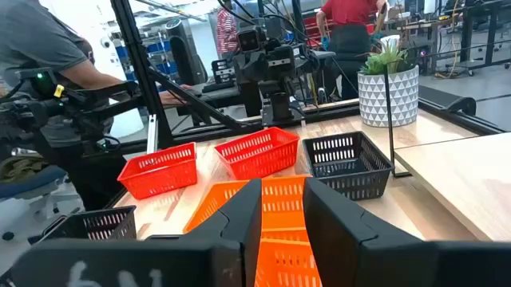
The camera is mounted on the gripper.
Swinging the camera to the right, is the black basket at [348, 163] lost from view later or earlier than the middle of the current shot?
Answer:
later
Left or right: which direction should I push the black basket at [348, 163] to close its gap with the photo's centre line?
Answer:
left
